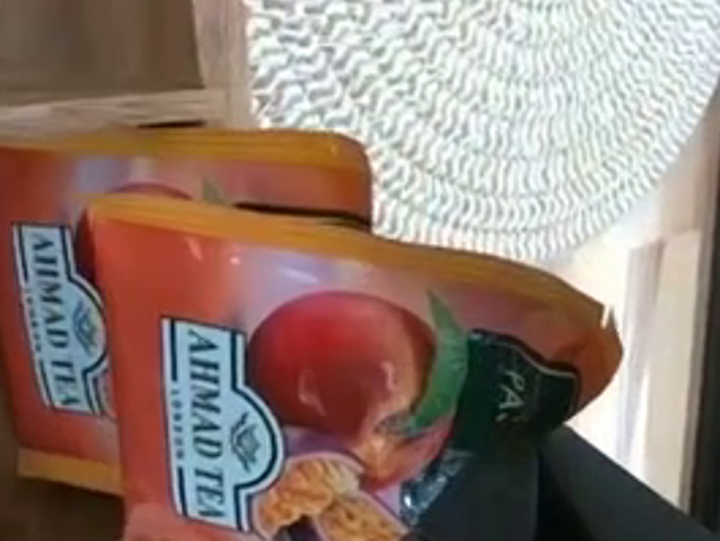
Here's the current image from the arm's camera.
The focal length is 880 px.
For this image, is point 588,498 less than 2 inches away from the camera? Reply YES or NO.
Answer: NO
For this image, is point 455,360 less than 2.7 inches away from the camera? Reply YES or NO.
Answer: NO
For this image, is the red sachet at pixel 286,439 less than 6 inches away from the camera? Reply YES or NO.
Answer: YES
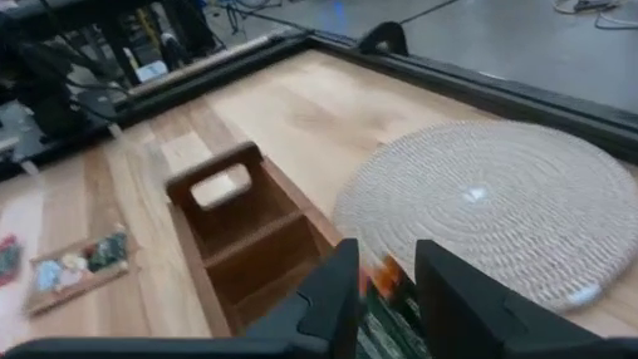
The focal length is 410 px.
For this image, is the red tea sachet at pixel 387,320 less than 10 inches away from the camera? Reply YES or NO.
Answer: YES
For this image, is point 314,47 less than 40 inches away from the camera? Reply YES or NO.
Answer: YES
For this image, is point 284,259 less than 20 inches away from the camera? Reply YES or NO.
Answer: YES
